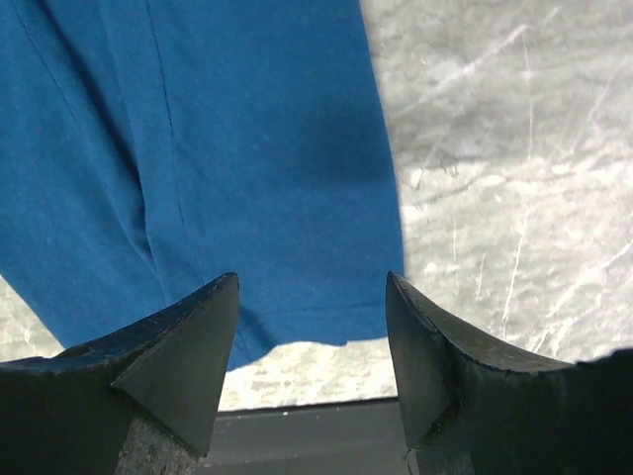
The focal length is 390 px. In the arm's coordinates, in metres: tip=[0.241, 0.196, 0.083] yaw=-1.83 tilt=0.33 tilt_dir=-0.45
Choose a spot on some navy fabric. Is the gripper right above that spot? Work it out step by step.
Navy fabric: at (190, 141)
Spot straight below the gripper: (307, 200)
Offset right in the picture ≈ -0.055 m
Offset up in the picture ≈ 0.035 m
Picture right, in the arm's axes = (cos(yaw), sin(yaw)) = (cos(-1.83), sin(-1.83)) = (-0.256, -0.967)
Picture up, in the arm's axes = (-sin(yaw), cos(yaw)) = (0.967, -0.256)
Move = offset right · picture right + offset up · picture up = -0.055 · (-0.256, -0.967) + 0.035 · (0.967, -0.256) = (0.048, 0.044) m
Target = tip + move = (0.241, 0.196) + (0.048, 0.044) = (0.289, 0.240) m
Distance to move = √(0.048² + 0.044²) = 0.065 m
Lined up (within 0.02 m)? 0.065 ≥ 0.02, so no
